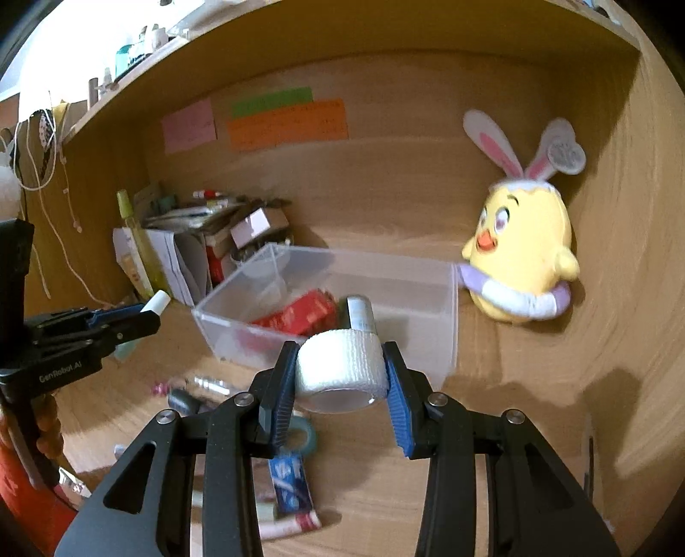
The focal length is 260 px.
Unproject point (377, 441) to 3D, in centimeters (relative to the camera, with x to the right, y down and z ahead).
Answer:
(3.4, 13.5, 19.9)

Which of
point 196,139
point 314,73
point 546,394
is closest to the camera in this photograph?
point 546,394

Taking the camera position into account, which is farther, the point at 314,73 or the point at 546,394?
the point at 314,73

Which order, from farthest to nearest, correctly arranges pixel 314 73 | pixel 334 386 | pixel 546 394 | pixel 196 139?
pixel 196 139 → pixel 314 73 → pixel 546 394 → pixel 334 386

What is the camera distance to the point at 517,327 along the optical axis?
283mm

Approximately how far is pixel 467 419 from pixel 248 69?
465mm

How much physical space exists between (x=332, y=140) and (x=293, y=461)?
0.399 meters

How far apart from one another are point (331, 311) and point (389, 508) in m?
0.223

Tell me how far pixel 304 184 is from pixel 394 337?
0.274 meters

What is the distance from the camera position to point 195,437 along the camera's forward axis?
61 millimetres

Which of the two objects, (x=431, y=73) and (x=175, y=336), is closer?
(x=431, y=73)

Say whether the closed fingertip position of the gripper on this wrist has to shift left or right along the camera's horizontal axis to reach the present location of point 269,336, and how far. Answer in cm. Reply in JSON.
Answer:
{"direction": "left", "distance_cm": 5.9}

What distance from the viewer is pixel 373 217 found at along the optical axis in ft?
1.335

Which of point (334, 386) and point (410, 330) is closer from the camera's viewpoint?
point (334, 386)

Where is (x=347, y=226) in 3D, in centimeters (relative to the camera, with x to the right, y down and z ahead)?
(1.7, -9.5, 42.7)

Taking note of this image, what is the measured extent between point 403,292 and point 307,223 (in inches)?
8.18

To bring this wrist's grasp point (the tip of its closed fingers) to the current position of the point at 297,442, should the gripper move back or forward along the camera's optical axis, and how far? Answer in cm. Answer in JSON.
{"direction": "forward", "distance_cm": 7.5}

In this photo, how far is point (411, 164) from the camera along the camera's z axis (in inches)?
13.59

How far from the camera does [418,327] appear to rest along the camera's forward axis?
31.4 centimetres

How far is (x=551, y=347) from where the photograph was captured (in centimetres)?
24.4

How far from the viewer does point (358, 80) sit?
11.50 inches

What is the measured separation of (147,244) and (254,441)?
0.422 m

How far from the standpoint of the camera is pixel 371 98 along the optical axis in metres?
0.305

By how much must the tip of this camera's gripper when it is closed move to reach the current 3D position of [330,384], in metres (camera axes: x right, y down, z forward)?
(-0.004, -0.001, -0.039)

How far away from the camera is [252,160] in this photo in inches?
15.82

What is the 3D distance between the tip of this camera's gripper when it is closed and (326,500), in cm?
13.4

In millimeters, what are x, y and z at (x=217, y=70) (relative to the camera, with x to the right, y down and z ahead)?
(-182, -325, 273)
